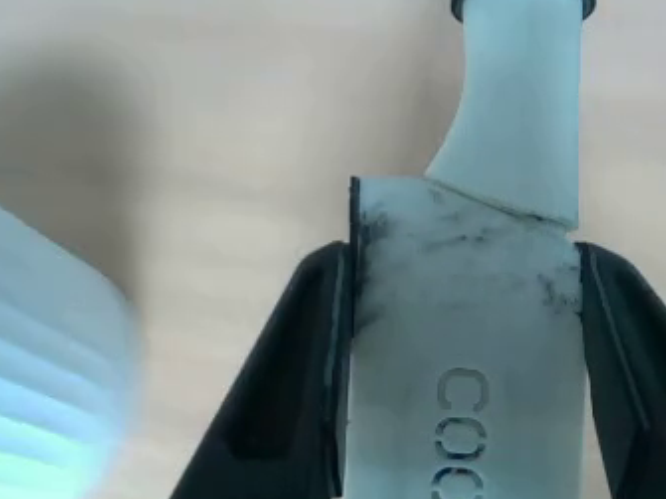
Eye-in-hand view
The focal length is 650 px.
[request] What's the depth to the spot at pixel <58, 223>? Tell me briefly.
[reply] About 41.4 cm from the camera.
[request] 6 cm — is the knife @ <468, 420> closer than that to the camera? Return a boolean.
[reply] False
[request] From the camera, how far is the spot at pixel <509, 448>? Tell me briefly.
[reply] It's about 12.3 cm away.
[request] Quick one: depth of the spot at pixel <575, 255>? Tell me briefly.
[reply] It's about 13.1 cm away.
[request] The spot at pixel <130, 293> is further than the spot at pixel <402, 388> by how much? Tell me briefly.
[reply] I'd say 25.4 cm.
[request] how far between the spot at pixel <34, 386> and the knife @ <468, 420>
Tell me briefly.
[reply] That's roughly 22.9 cm.
[request] Of the spot at pixel <448, 406> and the spot at pixel <34, 386>, which sits deeper in the scene? Tell me briefly.
[reply] The farther one is the spot at pixel <34, 386>.
